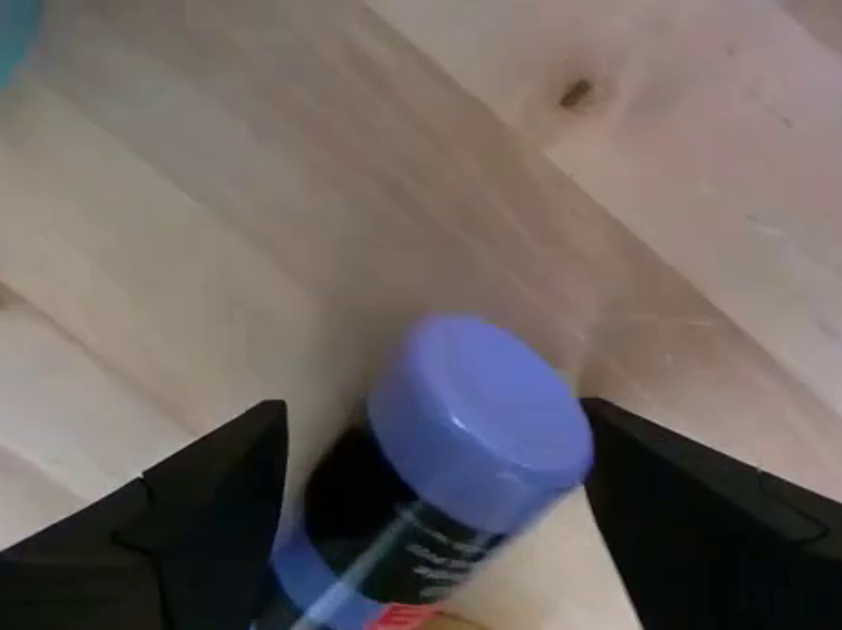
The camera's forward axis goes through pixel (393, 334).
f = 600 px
Could you work out the 3D offset from the gripper's fingertips to the purple-capped bottle? Three numbers please, in inches, along the camera axes: x right, y up, z backward.
Answer:
(-0.1, -0.1, 1.0)
